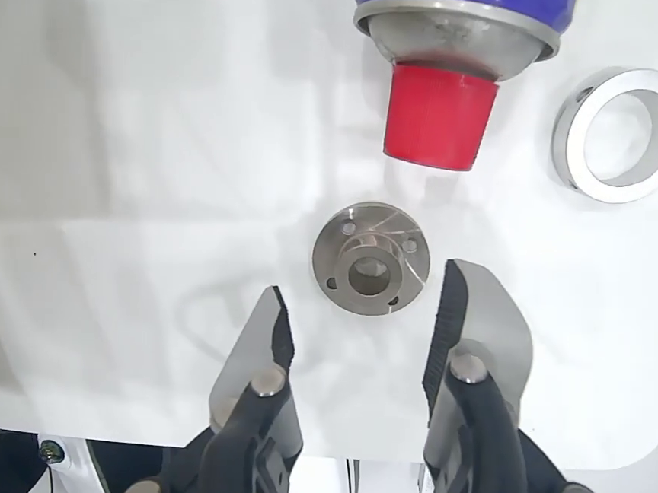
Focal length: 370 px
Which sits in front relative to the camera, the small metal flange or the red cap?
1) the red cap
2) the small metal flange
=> 1) the red cap
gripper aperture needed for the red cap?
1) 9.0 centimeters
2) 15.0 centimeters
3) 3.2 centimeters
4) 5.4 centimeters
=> 3) 3.2 centimeters
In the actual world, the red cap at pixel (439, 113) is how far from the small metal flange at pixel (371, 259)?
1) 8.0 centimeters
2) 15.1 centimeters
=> 1) 8.0 centimeters
